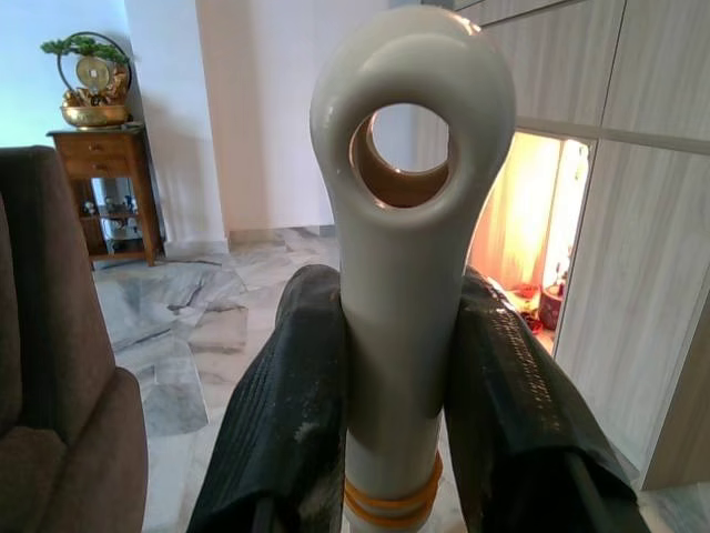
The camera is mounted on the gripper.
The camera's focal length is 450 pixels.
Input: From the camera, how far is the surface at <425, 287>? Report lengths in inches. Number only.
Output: 2.7
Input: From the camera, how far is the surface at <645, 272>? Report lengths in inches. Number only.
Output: 38.2
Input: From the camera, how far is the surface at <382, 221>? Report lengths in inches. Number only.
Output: 2.6
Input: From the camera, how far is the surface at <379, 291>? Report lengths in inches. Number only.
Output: 2.7
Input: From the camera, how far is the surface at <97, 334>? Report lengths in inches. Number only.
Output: 31.9
